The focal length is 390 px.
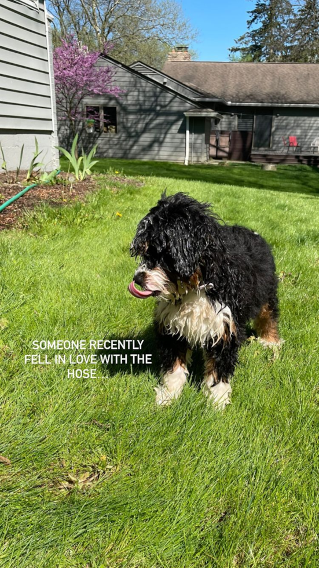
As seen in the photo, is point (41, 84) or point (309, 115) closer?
point (41, 84)

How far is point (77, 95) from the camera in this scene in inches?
912

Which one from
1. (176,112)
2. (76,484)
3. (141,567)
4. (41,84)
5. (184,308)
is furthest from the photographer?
(176,112)

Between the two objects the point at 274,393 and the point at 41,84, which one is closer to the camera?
the point at 274,393

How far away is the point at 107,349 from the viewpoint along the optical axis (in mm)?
3301

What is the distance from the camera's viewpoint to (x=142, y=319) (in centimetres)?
381

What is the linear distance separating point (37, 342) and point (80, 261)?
6.37ft

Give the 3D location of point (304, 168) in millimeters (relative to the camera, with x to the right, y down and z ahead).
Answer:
(8948, -7105, 24000)

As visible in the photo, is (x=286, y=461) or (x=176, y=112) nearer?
(x=286, y=461)

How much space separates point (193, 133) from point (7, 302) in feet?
72.8

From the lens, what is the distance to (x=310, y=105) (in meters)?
27.0

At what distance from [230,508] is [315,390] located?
126 centimetres

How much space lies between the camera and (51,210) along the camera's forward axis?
19.7ft

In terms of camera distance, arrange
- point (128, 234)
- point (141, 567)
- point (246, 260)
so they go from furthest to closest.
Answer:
point (128, 234) > point (246, 260) > point (141, 567)

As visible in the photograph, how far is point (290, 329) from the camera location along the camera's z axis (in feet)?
12.8

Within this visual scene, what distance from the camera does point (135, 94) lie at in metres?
23.6

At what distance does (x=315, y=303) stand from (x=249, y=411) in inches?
84.5

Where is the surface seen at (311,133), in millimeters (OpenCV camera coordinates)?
(11050, -10987, 28281)

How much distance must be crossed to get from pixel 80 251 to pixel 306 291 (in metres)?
2.92

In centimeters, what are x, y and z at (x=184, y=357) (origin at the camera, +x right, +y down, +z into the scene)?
(19, 55, 290)

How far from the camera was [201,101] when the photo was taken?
25062 millimetres

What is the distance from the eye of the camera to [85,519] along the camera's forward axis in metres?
1.84

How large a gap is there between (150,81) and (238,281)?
23757 mm
